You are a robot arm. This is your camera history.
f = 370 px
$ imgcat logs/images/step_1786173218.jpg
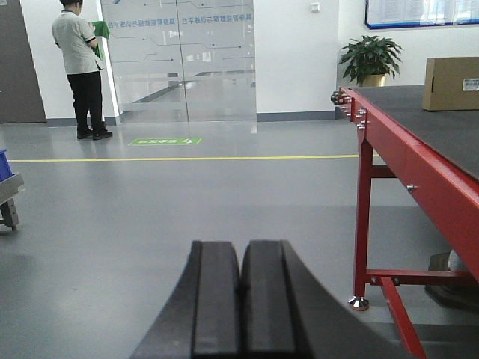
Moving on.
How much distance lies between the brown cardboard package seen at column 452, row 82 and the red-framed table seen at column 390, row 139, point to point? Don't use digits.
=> thirty-three centimetres
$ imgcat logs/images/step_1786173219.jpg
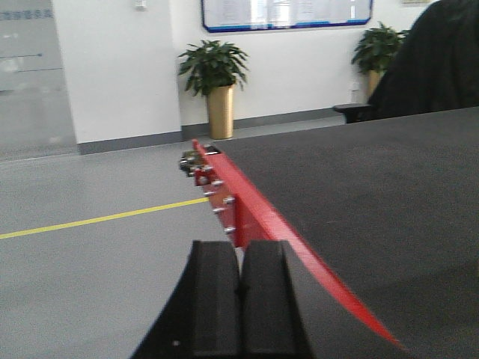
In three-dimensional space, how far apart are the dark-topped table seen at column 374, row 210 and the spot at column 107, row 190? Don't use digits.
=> two hundred thirty-three centimetres
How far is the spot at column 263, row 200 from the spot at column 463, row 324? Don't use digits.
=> thirty-three centimetres
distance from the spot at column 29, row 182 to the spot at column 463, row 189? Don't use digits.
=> three hundred centimetres
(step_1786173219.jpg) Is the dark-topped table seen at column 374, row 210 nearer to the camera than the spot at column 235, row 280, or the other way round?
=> the spot at column 235, row 280
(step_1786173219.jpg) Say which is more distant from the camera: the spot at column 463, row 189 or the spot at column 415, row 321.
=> the spot at column 463, row 189
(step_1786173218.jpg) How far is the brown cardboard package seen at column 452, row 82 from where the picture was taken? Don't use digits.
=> one hundred eleven centimetres
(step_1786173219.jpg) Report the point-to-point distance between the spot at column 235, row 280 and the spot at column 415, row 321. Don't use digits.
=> thirty-two centimetres
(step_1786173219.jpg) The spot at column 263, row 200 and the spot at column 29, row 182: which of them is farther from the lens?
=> the spot at column 29, row 182
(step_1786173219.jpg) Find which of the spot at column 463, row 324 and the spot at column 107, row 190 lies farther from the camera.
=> the spot at column 107, row 190
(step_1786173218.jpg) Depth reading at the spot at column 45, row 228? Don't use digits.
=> two hundred sixteen centimetres
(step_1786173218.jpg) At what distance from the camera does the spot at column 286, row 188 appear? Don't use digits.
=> two hundred fifty centimetres
